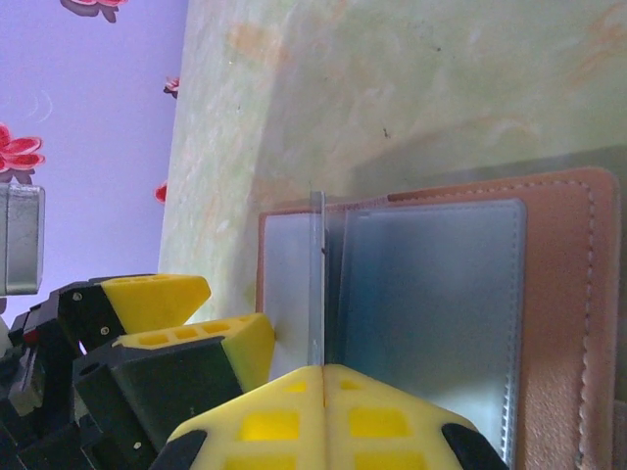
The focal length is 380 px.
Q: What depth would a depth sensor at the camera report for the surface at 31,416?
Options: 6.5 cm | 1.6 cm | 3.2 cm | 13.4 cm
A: 13.4 cm
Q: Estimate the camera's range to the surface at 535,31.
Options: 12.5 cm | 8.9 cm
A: 8.9 cm
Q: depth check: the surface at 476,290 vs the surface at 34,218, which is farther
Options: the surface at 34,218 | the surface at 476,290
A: the surface at 34,218
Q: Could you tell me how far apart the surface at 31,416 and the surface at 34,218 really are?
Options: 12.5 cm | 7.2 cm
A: 7.2 cm
